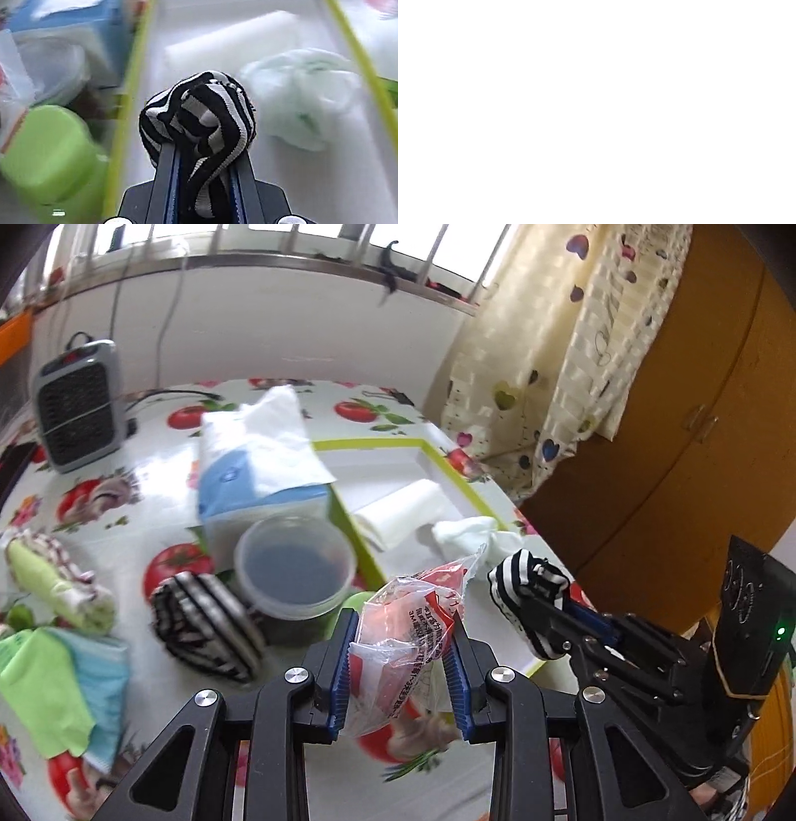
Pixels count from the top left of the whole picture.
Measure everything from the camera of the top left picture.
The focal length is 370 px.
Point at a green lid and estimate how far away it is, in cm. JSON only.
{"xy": [48, 157], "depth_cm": 15.9}
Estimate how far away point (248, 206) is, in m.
0.086
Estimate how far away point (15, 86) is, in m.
0.129
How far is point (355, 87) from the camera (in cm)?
18.2
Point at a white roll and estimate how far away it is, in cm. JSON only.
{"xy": [232, 36], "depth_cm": 26.4}
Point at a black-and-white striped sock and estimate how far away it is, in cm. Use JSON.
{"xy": [198, 121], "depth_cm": 11.4}
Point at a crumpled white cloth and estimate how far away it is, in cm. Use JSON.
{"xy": [301, 92], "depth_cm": 18.5}
